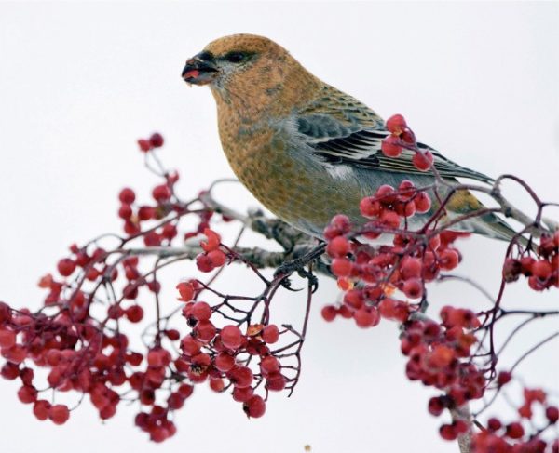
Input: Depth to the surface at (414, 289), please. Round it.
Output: Maybe 54 cm.
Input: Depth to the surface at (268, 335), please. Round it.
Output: Maybe 60 cm.
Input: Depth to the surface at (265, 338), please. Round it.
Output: Maybe 60 cm.
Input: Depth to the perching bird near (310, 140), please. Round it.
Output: Maybe 77 cm.
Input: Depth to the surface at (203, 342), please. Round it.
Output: Maybe 60 cm.
